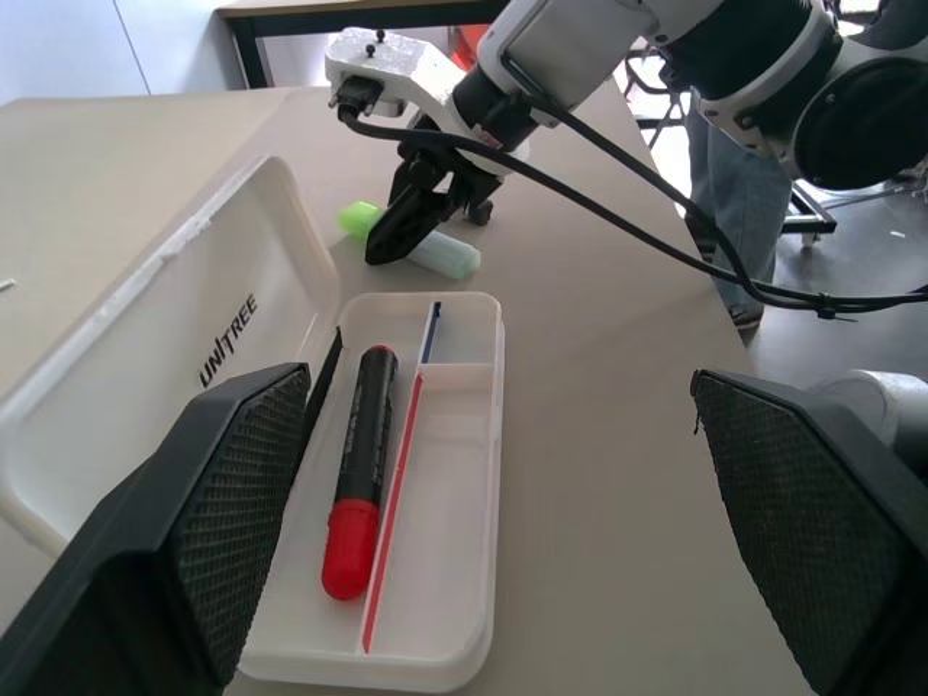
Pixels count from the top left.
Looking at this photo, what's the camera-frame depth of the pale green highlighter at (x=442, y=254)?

34.4 centimeters

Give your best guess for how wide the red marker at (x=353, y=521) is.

1.6 centimeters

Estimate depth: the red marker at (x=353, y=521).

19.8 centimeters

